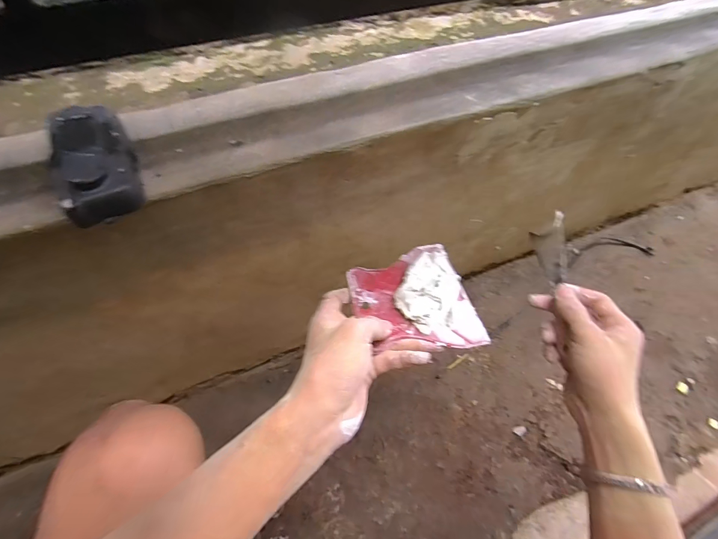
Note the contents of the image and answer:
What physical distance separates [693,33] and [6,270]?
76.6 centimetres

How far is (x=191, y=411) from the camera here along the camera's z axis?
0.634m

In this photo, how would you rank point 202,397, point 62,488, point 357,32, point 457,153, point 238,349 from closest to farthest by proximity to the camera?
1. point 62,488
2. point 457,153
3. point 238,349
4. point 202,397
5. point 357,32

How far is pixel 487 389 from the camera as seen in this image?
0.676 metres

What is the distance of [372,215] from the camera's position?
40.3 cm

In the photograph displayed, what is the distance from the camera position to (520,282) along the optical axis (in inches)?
31.20

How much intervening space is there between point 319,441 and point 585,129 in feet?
1.567

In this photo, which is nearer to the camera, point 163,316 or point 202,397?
point 163,316

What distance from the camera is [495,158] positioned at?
0.422 m

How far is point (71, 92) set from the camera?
1218 millimetres

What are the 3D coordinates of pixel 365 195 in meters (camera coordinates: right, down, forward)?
(0.007, -0.078, 0.374)

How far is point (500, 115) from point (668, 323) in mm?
753

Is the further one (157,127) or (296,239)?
(296,239)

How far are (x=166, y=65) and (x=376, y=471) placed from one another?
151.4cm

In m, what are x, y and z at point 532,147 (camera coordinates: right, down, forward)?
(0.214, -0.151, 0.432)

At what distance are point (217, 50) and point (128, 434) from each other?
152.6 cm

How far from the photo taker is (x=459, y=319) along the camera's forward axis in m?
0.328

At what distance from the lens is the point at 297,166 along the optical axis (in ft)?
1.002

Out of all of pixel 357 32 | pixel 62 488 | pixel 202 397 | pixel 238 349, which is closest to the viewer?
pixel 62 488

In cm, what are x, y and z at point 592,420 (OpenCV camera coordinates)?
(20.8, 13.5, 31.3)

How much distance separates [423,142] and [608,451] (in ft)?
1.050

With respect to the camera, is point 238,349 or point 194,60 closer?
point 238,349

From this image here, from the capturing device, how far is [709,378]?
0.732 metres
